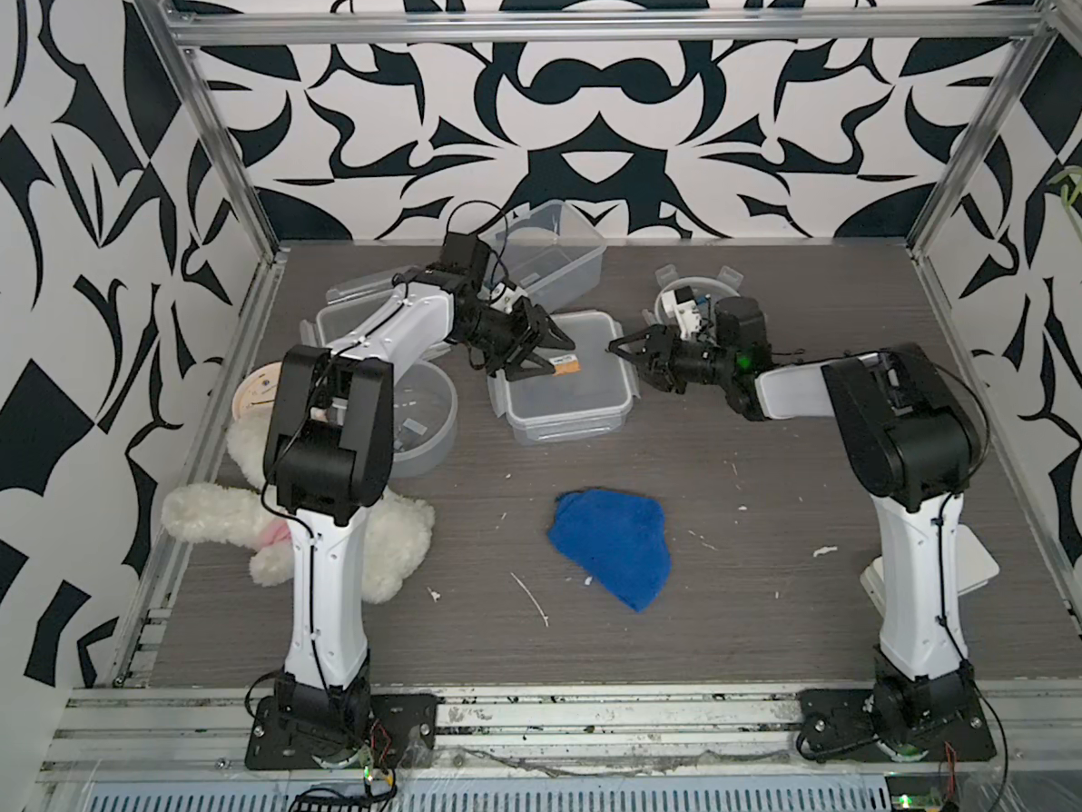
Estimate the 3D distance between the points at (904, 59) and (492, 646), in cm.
98.5
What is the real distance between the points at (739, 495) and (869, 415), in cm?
37.0
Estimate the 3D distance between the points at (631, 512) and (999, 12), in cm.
84.4
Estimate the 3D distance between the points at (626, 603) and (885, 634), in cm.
29.1
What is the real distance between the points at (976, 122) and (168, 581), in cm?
132.5
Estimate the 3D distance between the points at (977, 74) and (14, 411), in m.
1.296
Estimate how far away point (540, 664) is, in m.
0.800
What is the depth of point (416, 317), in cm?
68.4
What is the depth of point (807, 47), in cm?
99.1
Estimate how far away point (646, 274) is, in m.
1.170
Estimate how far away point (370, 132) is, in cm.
109.7
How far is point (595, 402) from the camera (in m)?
0.936
